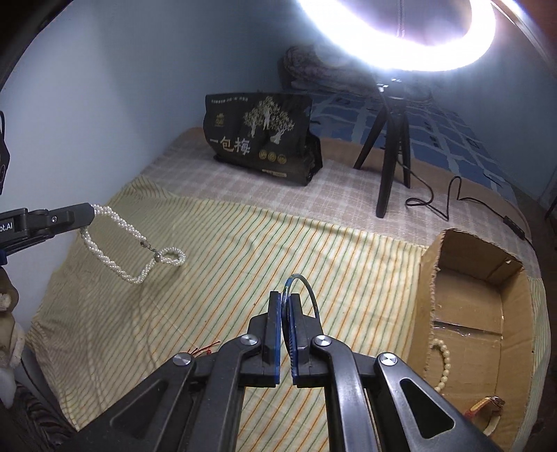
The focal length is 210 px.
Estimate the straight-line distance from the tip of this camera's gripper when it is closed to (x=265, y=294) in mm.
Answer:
107

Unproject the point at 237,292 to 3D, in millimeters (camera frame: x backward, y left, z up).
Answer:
(-236, 48, -58)

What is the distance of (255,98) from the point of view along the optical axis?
0.292 m

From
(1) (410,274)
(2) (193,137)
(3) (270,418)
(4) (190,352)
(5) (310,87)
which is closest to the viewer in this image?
(3) (270,418)

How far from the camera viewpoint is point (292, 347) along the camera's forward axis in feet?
0.258

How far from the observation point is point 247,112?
0.313 m

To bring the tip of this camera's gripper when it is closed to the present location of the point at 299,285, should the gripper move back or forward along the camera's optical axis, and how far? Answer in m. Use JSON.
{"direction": "forward", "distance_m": 0.105}

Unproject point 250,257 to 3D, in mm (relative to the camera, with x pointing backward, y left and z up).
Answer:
(-265, 38, -19)

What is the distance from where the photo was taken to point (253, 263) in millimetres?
259

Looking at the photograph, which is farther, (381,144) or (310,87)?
(310,87)

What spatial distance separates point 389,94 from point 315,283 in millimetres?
268

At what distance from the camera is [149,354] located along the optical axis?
19.1 centimetres

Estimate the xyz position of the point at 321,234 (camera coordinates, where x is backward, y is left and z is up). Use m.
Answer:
(-0.276, -0.053, 0.010)

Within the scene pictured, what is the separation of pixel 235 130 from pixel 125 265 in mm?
297

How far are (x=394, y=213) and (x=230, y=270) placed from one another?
0.253 meters

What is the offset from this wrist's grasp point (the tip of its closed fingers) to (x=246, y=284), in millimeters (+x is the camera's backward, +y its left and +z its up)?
(-113, 39, -13)

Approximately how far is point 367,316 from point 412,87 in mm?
1005

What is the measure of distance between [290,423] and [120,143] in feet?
1.973

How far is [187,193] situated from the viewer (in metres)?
0.359

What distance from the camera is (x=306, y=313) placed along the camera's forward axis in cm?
21.4

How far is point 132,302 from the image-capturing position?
0.764 ft

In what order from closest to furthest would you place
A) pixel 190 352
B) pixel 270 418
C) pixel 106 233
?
pixel 270 418
pixel 190 352
pixel 106 233

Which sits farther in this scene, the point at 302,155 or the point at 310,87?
the point at 310,87

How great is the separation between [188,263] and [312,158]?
0.248 m

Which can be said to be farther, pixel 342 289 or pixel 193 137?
pixel 193 137

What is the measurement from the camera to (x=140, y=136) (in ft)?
1.337

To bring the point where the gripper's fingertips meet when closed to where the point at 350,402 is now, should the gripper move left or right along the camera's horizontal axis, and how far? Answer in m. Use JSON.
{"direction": "right", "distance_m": 0.019}
